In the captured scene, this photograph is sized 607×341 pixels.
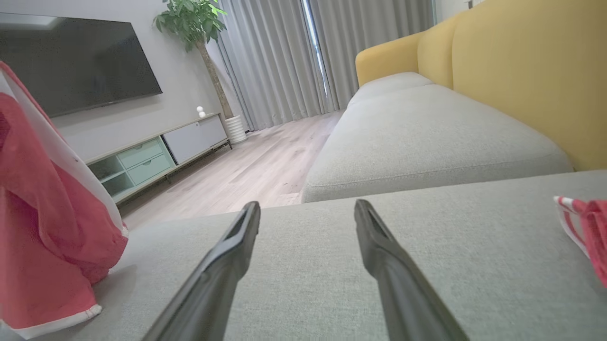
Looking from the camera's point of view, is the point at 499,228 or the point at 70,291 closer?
the point at 499,228

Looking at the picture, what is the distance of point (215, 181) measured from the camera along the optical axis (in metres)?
2.013

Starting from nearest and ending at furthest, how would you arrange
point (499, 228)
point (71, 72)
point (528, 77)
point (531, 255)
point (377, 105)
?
point (531, 255)
point (499, 228)
point (528, 77)
point (377, 105)
point (71, 72)

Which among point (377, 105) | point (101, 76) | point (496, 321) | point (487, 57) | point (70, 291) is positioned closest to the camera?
point (496, 321)

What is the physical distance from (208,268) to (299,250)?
22.4cm

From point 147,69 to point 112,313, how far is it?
2.860m

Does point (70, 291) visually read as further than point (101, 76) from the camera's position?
No

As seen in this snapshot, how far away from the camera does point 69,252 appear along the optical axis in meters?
0.287

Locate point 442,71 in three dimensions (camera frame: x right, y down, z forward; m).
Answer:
(0.804, -0.688, 1.330)

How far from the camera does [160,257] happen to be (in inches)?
14.90

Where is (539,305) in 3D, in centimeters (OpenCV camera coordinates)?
(16.9, 8.3, 15.9)

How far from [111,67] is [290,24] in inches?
88.08

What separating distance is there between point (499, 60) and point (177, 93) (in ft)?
10.103

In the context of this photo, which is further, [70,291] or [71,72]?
[71,72]

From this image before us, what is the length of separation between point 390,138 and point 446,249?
44.3 cm

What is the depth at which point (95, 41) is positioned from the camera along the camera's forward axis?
1.939 metres

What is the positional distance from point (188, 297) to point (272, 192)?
1.400m

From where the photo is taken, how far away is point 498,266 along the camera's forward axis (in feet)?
0.642

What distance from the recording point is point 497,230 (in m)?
0.232

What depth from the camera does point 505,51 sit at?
659mm

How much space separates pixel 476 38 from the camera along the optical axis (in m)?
0.870

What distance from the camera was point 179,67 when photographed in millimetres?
2855

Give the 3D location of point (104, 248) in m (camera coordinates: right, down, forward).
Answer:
(-0.281, 0.082, 0.320)
